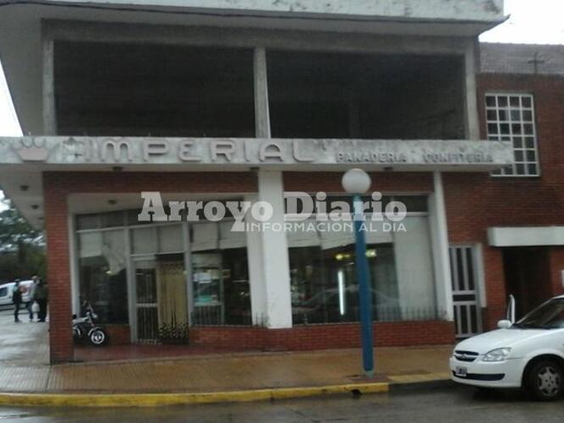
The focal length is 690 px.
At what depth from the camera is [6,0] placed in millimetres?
12477

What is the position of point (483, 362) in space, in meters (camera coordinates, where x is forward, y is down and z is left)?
(9.45, 2.06, -2.75)

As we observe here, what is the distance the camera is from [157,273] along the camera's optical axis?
16.3 meters

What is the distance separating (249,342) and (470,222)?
5702mm

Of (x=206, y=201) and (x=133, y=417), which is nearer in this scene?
(x=133, y=417)

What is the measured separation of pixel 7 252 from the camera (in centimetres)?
5948

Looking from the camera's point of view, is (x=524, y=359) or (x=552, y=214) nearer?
(x=524, y=359)

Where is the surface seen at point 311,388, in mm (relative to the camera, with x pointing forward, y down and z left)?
(10554, 2715, -453)

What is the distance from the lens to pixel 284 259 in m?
14.5

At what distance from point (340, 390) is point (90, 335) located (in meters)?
7.50

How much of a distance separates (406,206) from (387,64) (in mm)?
3620

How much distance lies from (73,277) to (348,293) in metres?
6.61

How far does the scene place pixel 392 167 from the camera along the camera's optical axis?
49.3 ft

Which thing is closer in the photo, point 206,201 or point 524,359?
point 524,359

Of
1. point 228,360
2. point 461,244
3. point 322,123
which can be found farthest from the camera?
point 322,123

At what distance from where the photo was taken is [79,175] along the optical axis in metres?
13.5

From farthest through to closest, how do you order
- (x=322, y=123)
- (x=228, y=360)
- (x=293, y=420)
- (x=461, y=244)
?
1. (x=322, y=123)
2. (x=461, y=244)
3. (x=228, y=360)
4. (x=293, y=420)

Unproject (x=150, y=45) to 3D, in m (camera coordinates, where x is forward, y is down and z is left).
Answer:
(14.16, -3.43, 2.72)

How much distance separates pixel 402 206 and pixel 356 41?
380cm

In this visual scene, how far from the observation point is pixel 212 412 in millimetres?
9409

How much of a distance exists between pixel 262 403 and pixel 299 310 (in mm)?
4785

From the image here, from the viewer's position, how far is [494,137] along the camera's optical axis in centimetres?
1612

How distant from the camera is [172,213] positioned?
1576 centimetres
